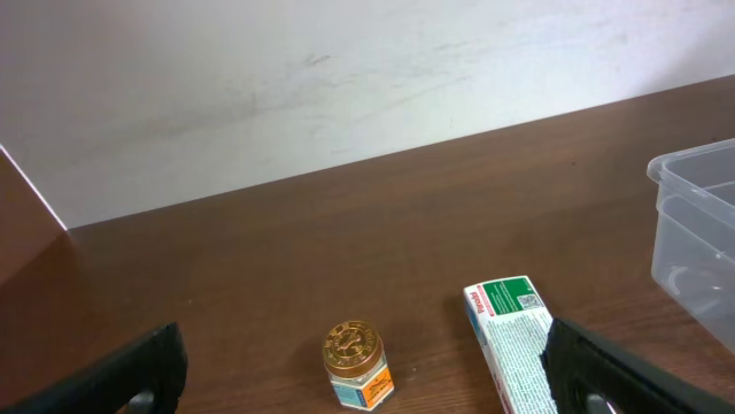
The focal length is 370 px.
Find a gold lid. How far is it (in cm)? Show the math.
Location: (353, 344)
Endpoints: (325, 362), (378, 336)
Apparent size = √((378 - 325)² + (362 - 336)²) = 59 px
True size ≈ 3.8 cm
Depth = focal length · true size / apparent size = 370 · 3.8 / 59 = 23.8 cm
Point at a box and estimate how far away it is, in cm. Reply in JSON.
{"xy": [507, 309], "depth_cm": 26.7}
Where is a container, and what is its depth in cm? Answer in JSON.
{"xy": [693, 173], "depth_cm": 25.8}
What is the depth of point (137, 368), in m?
0.076
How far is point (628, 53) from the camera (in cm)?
57.4
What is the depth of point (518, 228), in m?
0.391
